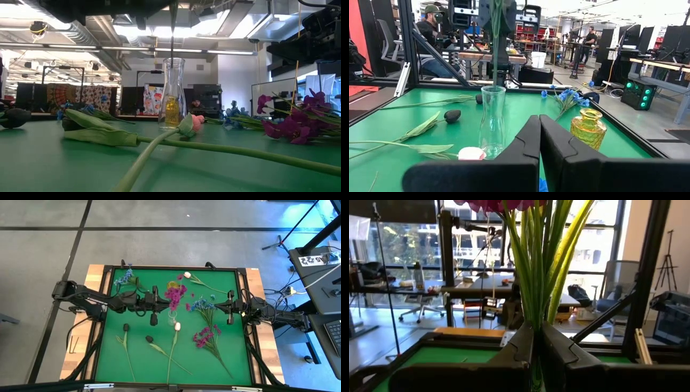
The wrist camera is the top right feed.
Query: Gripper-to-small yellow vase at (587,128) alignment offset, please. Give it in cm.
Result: 12.9 right; 13.2 down
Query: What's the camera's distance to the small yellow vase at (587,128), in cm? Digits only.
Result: 35.1
